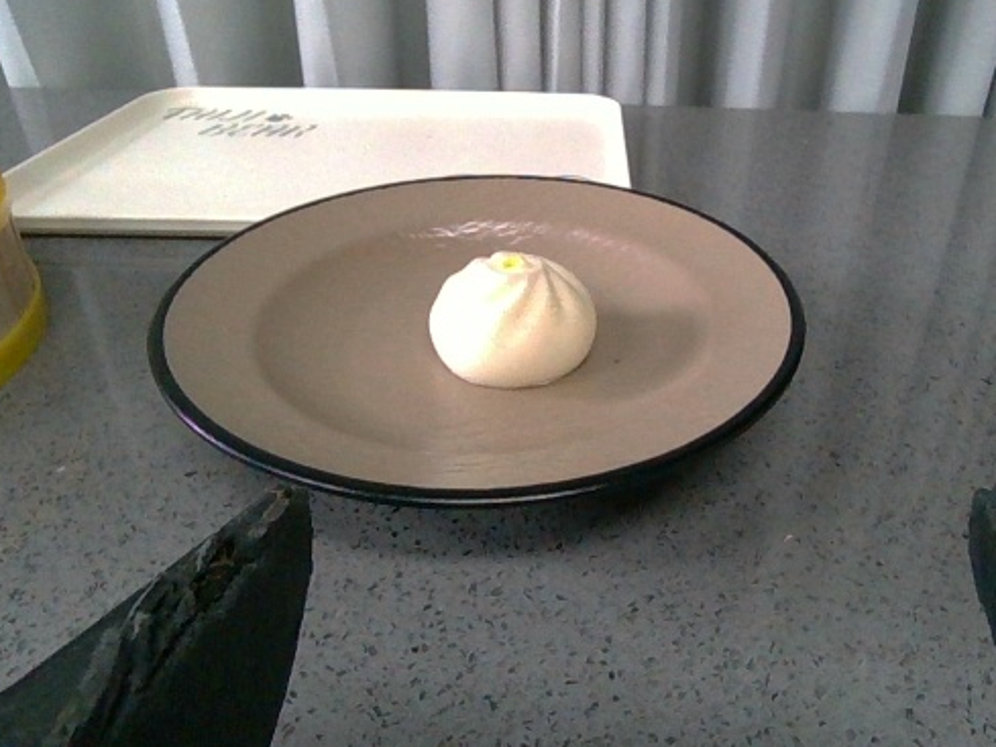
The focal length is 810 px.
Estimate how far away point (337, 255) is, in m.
0.341
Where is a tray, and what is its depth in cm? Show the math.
Pixel: (186, 161)
Edge pixels: (27, 161), (626, 161)
Size in pixels = 626 - 27 = 599 px
Physical size ≈ 38.4 cm
Depth = focal length * physical size / size in pixels = 810 * 38.4 / 599 = 51.9 cm
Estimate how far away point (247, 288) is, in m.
0.304
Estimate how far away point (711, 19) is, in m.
0.681
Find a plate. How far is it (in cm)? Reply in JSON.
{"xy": [292, 351], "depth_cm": 29.1}
